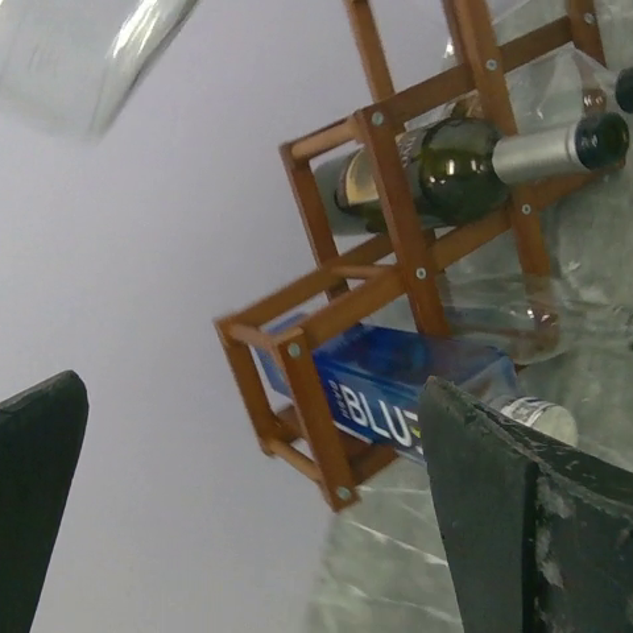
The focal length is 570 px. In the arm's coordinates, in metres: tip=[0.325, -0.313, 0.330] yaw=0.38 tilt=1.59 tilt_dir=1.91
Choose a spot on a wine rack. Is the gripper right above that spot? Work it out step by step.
Wine rack: pixel (343, 460)
Where the gripper would land: right of the image
Error right in the image ≈ -0.160 m
Error up in the image ≈ 0.093 m
Image right, in the arm's axes = (cos(yaw), sin(yaw)) = (cos(0.38), sin(0.38)) = (0.929, 0.371)
Image up, in the arm's axes = (-sin(yaw), cos(yaw)) = (-0.371, 0.929)
Move = error right * image right + error up * image up = -0.160 * (0.929, 0.371) + 0.093 * (-0.371, 0.929) = (-0.183, 0.027) m
New position = tip + move = (0.325, -0.313) + (-0.183, 0.027) = (0.142, -0.286) m
Distance to move = sqrt((-0.183)^2 + 0.027^2) = 0.185 m
Lined up (within 0.02 m)? 0.185 >= 0.02, so no
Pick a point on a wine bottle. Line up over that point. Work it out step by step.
Wine bottle: pixel (565, 86)
Where the gripper would land: right of the image
Error right in the image ≈ 0.053 m (measured in the arm's xy plane; from this camera angle, the point appears left of the landing spot)
Error up in the image ≈ 0.293 m
Image right, in the arm's axes = (cos(yaw), sin(yaw)) = (cos(0.38), sin(0.38)) = (0.929, 0.371)
Image up, in the arm's axes = (-sin(yaw), cos(yaw)) = (-0.371, 0.929)
Move = error right * image right + error up * image up = 0.053 * (0.929, 0.371) + 0.293 * (-0.371, 0.929) = (-0.059, 0.292) m
New position = tip + move = (0.325, -0.313) + (-0.059, 0.292) = (0.266, -0.021) m
Distance to move = sqrt((-0.059)^2 + 0.292^2) = 0.298 m
Lined up already (within 0.02 m)? 0.298 >= 0.02, so no
